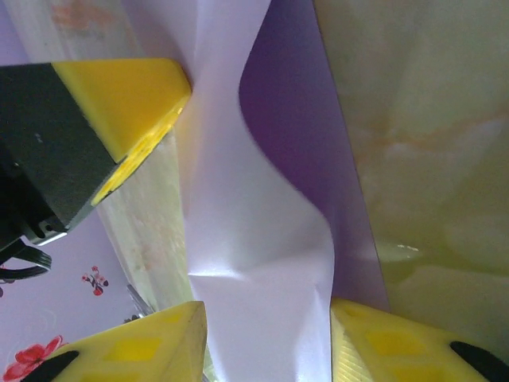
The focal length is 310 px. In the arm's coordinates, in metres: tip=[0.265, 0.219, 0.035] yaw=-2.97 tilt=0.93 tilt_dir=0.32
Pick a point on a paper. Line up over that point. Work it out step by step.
Paper: at (254, 263)
Spot straight below the gripper: (305, 284)
Offset right in the image: about -0.025 m
Offset up in the image: about -0.009 m, after correcting for the viewing angle (in raw pixels, the point is above the landing spot)
Image right, in the arm's axes = (cos(yaw), sin(yaw)) = (cos(-2.97), sin(-2.97)) = (-0.985, -0.171)
Image up, in the arm's axes = (-sin(yaw), cos(yaw)) = (0.171, -0.985)
Move = offset right * image right + offset up * image up = -0.025 * (-0.985, -0.171) + (-0.009) * (0.171, -0.985) = (0.023, 0.013) m
Goal = tip + move = (0.265, 0.219) + (0.023, 0.013) = (0.288, 0.232) m
Length of the move = sqrt(0.023^2 + 0.013^2) = 0.026 m
Already lined up (within 0.02 m)? 0.026 >= 0.02, so no
